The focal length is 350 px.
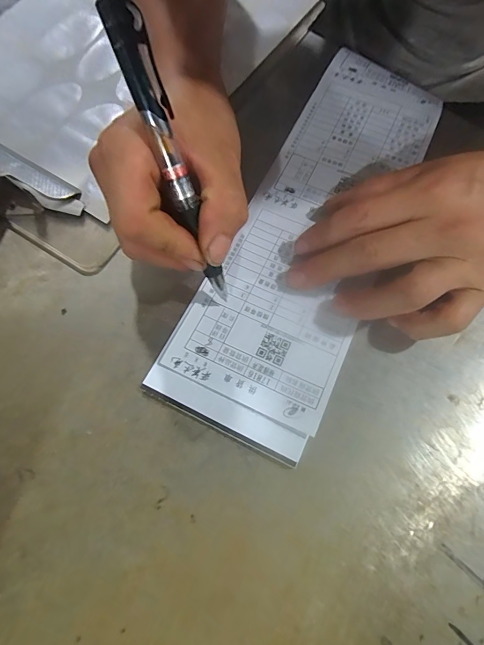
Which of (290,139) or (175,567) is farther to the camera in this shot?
(290,139)

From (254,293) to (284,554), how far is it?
139mm

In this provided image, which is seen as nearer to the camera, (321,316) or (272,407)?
(272,407)

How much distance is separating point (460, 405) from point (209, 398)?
0.448ft

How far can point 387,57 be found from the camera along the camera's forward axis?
0.429 metres

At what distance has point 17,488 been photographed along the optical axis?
0.182 meters

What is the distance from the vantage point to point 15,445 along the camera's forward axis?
19.0cm

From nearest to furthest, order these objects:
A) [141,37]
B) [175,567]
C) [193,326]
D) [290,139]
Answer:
[141,37] < [175,567] < [193,326] < [290,139]

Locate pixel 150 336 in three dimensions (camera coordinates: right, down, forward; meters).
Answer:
(-0.054, 0.008, 0.210)

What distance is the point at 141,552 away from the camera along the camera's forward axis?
172 mm

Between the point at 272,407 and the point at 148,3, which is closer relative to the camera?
the point at 272,407

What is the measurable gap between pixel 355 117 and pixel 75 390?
267 millimetres

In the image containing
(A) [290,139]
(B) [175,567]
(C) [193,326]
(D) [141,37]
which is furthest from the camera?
(A) [290,139]

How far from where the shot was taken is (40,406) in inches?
7.74

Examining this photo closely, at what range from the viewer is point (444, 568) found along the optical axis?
0.543 ft

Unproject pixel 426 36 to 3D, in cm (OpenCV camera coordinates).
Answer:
(21.6, -33.6, 41.4)

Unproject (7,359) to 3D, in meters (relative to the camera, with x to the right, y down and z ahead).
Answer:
(-0.137, 0.022, 0.207)

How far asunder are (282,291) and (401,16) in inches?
16.47

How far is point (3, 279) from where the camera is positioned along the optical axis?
8.84 inches

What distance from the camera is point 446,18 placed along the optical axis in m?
0.397

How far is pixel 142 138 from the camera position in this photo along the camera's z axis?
16.1 centimetres

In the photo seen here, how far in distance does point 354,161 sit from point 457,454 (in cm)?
19.6

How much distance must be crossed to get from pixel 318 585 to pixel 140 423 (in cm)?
11.7
